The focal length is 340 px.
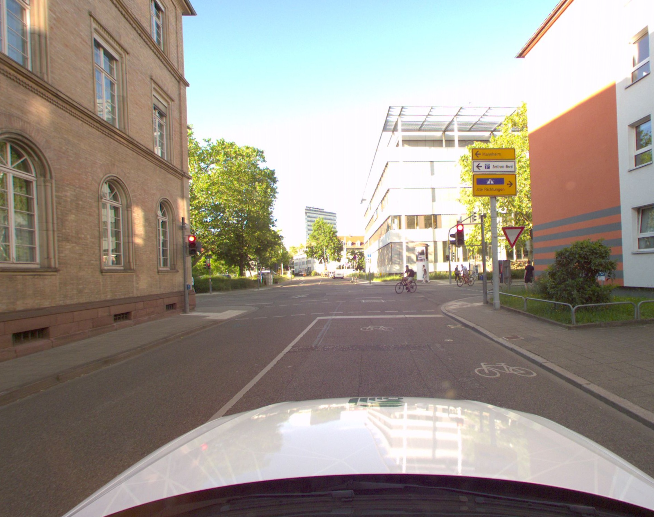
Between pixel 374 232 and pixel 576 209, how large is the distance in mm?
55011

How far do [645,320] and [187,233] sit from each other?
16.2m

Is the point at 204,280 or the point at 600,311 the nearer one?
the point at 600,311

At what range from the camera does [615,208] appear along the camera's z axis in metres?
10.8

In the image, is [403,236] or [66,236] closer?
[66,236]

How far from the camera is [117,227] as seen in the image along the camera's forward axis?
11766 mm

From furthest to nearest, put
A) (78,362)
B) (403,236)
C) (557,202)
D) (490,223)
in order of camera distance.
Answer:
1. (403,236)
2. (490,223)
3. (557,202)
4. (78,362)

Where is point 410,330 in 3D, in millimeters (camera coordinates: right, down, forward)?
(2196, 1834, 8348)

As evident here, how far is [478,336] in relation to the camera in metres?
7.37

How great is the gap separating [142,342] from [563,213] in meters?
16.1

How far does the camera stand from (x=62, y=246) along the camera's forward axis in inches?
357

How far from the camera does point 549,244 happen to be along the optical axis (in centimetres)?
1455

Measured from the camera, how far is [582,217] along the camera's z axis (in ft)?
40.6

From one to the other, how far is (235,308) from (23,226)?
30.1 feet

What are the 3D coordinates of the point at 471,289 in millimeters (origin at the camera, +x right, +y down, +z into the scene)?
(9623, 2042, 20903)

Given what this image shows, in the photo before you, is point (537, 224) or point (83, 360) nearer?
point (83, 360)

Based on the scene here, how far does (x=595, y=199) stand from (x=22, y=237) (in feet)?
57.1

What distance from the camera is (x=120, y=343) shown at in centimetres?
874

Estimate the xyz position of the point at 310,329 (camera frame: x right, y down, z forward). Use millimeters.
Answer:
(-361, 1886, 9069)

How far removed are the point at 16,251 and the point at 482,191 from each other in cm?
1210

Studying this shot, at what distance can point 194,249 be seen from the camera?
14.9m

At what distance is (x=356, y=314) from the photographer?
1174 centimetres

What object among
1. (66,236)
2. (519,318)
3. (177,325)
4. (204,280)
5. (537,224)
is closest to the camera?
(519,318)
